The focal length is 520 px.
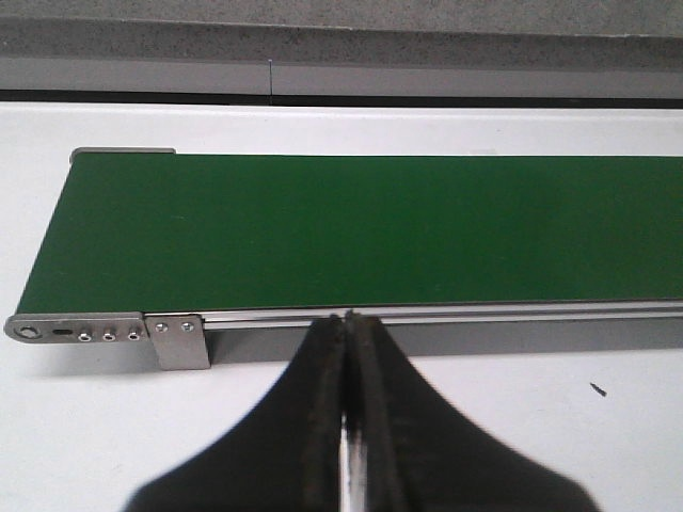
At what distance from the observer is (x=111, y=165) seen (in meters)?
0.41

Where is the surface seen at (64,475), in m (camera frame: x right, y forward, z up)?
(-0.170, 0.322, -0.149)

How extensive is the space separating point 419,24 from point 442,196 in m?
0.22

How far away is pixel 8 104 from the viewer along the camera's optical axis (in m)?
0.55

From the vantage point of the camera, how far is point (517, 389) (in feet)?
1.26

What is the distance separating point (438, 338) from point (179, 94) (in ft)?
1.25

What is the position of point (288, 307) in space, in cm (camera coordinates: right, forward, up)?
(-3.4, 33.4, -4.8)

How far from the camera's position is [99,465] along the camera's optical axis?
32.7 centimetres

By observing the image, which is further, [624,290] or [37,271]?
[624,290]

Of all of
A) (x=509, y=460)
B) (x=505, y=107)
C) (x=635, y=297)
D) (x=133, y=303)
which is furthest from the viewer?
(x=505, y=107)

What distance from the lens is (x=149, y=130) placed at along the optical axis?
0.54 meters

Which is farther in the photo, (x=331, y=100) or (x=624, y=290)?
(x=331, y=100)

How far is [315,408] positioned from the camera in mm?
79

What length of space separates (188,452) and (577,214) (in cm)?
32.8

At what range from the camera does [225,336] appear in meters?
0.39

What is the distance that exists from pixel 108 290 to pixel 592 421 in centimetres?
34.0

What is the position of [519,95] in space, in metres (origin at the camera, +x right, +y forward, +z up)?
(0.204, 0.607, 0.158)

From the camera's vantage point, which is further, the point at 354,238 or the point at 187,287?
the point at 354,238

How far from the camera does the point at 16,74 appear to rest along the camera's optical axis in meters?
0.54

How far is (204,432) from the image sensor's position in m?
0.35

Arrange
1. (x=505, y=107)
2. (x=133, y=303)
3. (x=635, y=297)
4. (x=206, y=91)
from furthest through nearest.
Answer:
(x=505, y=107) > (x=206, y=91) > (x=635, y=297) > (x=133, y=303)

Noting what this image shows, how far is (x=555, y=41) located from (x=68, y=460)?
563 millimetres

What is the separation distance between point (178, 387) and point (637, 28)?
57.6cm
